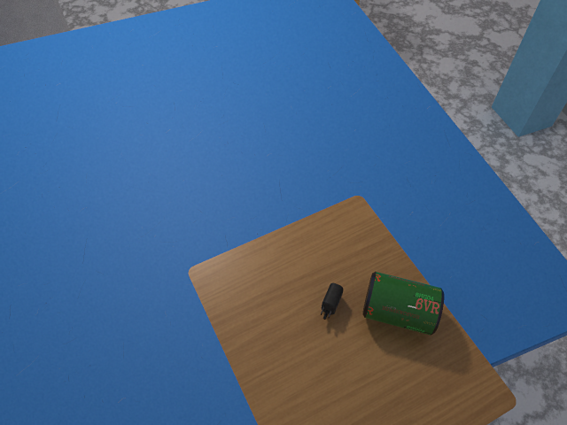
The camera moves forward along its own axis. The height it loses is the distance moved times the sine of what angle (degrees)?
55°
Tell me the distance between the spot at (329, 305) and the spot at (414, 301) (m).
0.129 meters
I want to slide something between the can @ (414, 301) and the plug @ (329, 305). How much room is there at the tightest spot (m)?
0.038 meters
